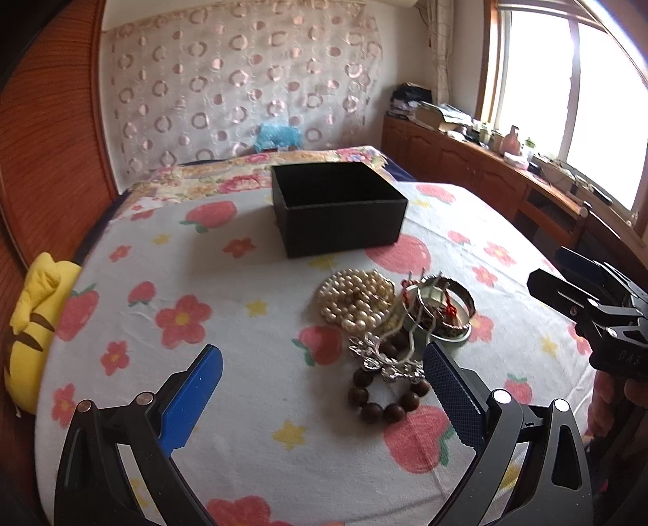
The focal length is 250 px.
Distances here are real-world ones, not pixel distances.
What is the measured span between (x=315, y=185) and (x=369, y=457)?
31.3 cm

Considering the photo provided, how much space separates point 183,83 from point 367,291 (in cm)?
213.2

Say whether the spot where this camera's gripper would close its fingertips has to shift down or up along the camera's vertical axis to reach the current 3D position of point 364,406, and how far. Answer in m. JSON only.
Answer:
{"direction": "down", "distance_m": 0.047}

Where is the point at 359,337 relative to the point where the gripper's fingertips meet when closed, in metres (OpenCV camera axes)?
(0.026, 0.010, 0.044)

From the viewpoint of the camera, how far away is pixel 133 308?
0.614ft

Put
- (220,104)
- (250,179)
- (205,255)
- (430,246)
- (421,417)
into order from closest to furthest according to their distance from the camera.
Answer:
(421,417)
(205,255)
(430,246)
(250,179)
(220,104)

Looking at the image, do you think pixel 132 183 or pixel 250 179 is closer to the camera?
pixel 250 179

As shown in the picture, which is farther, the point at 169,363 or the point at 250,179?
the point at 250,179

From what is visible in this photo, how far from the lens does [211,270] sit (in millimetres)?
232

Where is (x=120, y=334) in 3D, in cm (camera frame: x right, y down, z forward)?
(-18.3, 5.4, 16.4)

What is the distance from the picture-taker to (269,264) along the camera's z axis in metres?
0.24

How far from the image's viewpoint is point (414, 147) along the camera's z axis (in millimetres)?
1702

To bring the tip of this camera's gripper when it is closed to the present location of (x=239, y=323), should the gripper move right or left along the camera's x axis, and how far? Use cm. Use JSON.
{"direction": "left", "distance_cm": 6.7}

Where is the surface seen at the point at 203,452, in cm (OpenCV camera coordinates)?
(-7.5, 11.0, 11.2)

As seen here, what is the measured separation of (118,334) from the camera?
0.539 ft

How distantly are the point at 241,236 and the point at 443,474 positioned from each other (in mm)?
295

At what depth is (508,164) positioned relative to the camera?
1.01m

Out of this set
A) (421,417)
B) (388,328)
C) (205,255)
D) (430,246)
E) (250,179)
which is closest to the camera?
(421,417)

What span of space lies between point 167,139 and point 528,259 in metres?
2.27

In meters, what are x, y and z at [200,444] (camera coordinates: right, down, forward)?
(-0.078, 0.106, 0.116)

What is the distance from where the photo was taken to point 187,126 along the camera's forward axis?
1508 millimetres

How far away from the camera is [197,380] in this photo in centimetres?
8.1

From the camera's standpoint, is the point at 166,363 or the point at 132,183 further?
the point at 132,183

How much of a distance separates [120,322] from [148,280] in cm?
5.7

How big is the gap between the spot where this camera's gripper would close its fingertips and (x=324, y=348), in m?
0.05

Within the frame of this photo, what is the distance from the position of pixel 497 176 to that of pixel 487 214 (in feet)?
3.54

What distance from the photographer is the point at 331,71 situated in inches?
60.14
